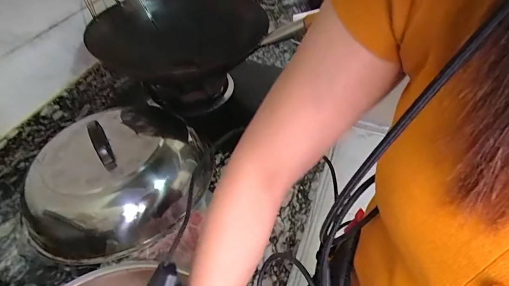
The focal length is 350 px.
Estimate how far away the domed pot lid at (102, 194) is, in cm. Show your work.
Endpoints: (24, 183), (189, 183)
Actual span ≈ 28.7 cm
Span in the image = 189 − 24 = 165 px
Depth = focal length × actual span / span in the image = 350 × 28.7 / 165 = 60.9 cm
